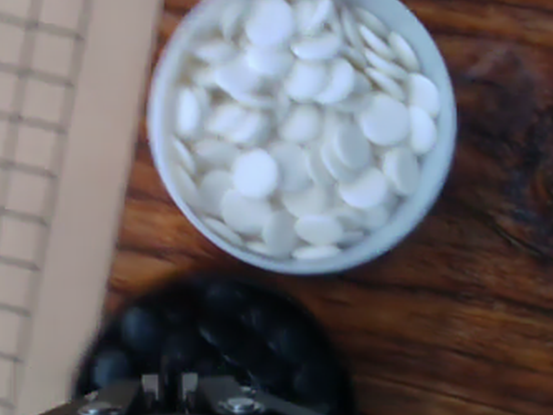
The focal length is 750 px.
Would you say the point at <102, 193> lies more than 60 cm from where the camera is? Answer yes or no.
no

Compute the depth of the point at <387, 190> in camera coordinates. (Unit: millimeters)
I'd estimate 337 mm.

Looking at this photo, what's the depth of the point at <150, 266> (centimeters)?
Approximately 36.2 cm.

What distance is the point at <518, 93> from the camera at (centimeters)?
Depth: 38.9 cm.

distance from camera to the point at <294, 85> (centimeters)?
About 32.2 cm.

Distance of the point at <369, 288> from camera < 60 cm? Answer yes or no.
yes

